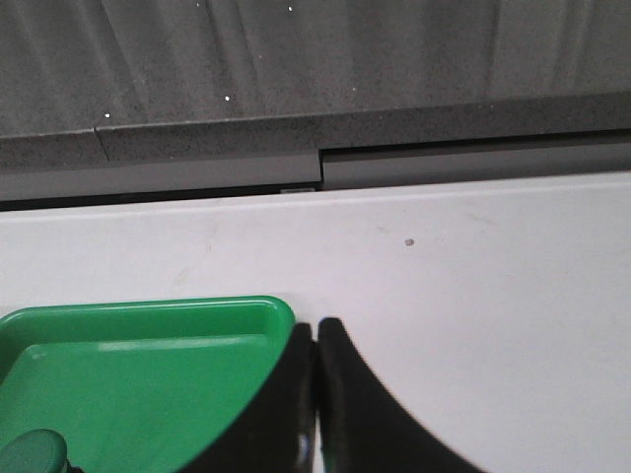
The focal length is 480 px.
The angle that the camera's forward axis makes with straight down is 49°.
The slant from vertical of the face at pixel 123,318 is 24°.
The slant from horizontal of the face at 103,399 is 1°.
